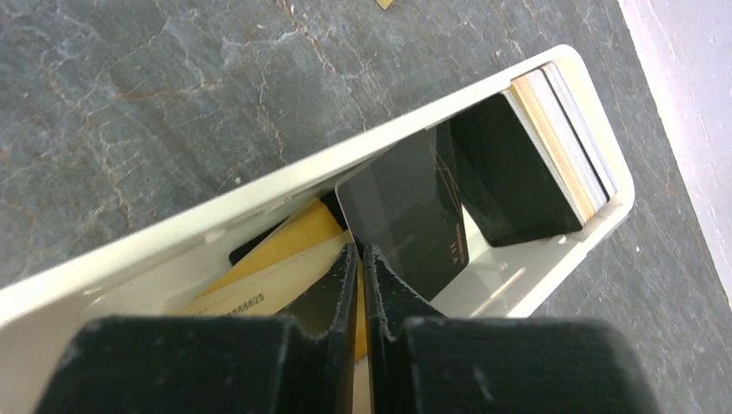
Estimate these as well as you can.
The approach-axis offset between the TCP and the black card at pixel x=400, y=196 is 0.031 meters.
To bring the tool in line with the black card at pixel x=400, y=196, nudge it right.
